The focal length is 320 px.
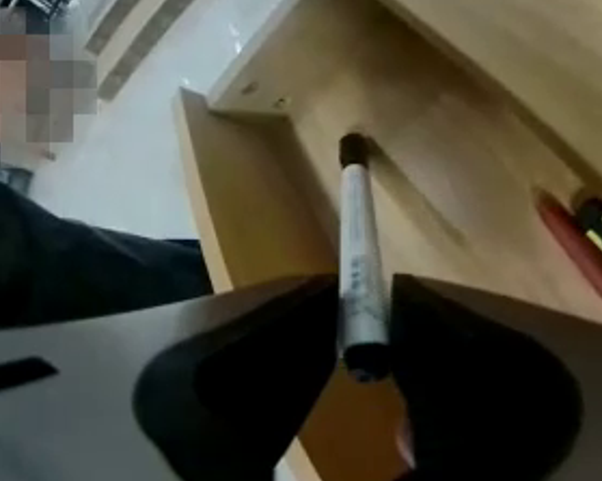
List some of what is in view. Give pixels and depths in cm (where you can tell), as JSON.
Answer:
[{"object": "black-and-white pen", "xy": [357, 234]}, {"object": "wooden drawer", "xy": [227, 218], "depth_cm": 18.0}, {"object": "red pen", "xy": [592, 259], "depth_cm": 11.7}]

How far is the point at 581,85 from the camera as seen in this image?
0.047 meters

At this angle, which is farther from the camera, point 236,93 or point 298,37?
point 236,93

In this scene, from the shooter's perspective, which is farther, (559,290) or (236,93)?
(236,93)

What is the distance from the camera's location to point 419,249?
182mm

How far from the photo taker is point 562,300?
0.445 feet

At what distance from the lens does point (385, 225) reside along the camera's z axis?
0.195 m

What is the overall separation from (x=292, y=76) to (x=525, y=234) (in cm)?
17.8

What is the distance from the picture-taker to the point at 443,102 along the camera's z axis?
168mm

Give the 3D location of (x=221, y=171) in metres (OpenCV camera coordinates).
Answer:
(-0.049, -0.040, 0.197)

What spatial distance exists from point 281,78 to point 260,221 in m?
0.100

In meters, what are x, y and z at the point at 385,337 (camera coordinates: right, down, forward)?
(0.026, 0.033, 0.110)

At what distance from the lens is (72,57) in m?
1.532

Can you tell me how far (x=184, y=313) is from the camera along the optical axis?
0.086 metres

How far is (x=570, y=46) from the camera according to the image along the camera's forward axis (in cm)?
4.7

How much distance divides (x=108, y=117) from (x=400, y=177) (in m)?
1.768

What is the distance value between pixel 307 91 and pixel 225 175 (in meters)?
0.089
